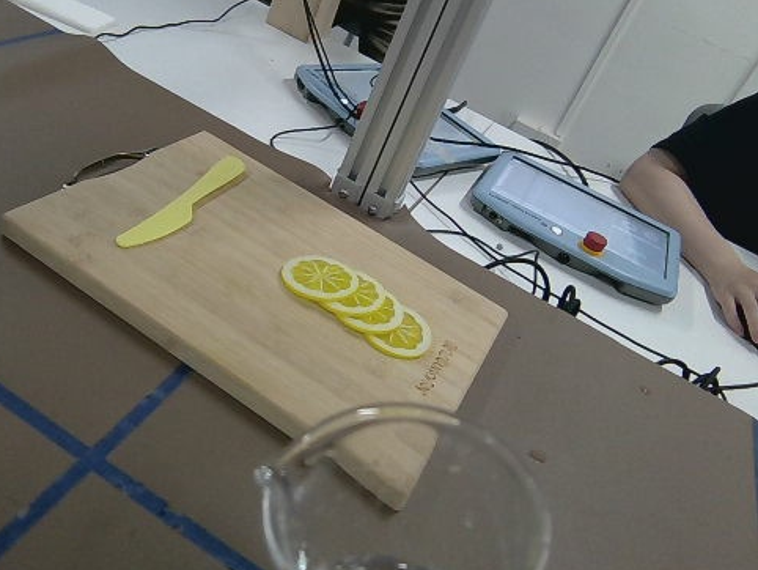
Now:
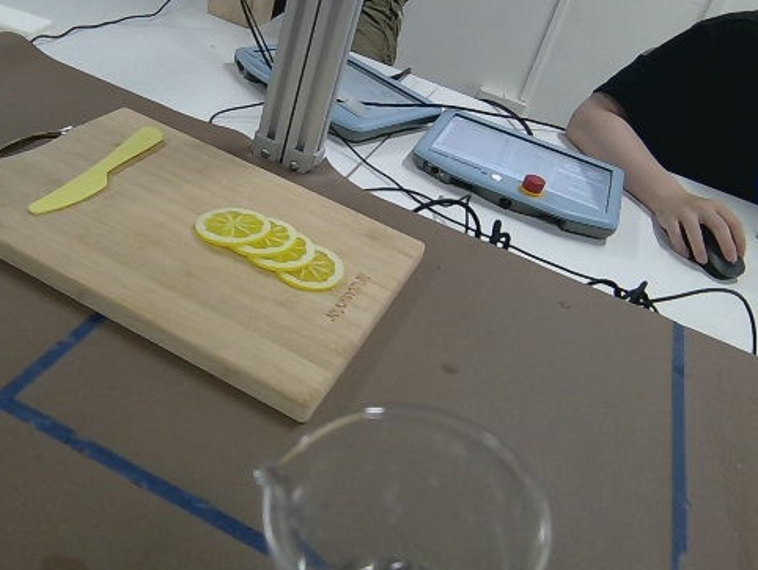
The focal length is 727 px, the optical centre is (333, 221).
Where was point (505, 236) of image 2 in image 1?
[576, 303]
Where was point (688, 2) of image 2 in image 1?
[738, 56]
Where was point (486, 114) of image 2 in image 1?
[542, 158]
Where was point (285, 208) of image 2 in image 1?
[368, 259]
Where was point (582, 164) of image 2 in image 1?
[640, 223]
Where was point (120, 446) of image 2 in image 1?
[213, 524]
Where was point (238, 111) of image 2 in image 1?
[298, 133]
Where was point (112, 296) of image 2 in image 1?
[203, 350]
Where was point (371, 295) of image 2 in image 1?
[459, 367]
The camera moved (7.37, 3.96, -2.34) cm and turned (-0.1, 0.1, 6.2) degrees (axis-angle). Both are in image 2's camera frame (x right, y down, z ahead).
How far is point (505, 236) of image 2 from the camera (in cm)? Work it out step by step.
Same point in image 1: (576, 303)
Lens distortion: small
Corrected for the turn = (576, 303) rotated by (0.1, -0.1, -6.2) degrees = (582, 275)
Parallax in x = 582 - 505 = 77 px
Pixels from centre = 582 - 333 = 249 px
Depth = (focal length × move right - pixels from centre × move ahead) / parallax = (727 × 7.37 - 249 × (-2.34)) / 77 = (5357.99 - (-582.66)) / 77 = 5940.65 / 77 = 77.2 cm
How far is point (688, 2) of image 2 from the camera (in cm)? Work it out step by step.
Same point in image 1: (738, 56)
Lens distortion: small
Corrected for the turn = (738, 56) rotated by (0.1, -0.1, -6.2) degrees = (716, 12)
Parallax in x = 716 - 688 = 28 px
Pixels from centre = 716 - 333 = 383 px
Depth = (focal length × move right - pixels from centre × move ahead) / parallax = (727 × 7.37 - 383 × (-2.34)) / 28 = (5357.99 - (-896.22)) / 28 = 6254.21 / 28 = 223.4 cm
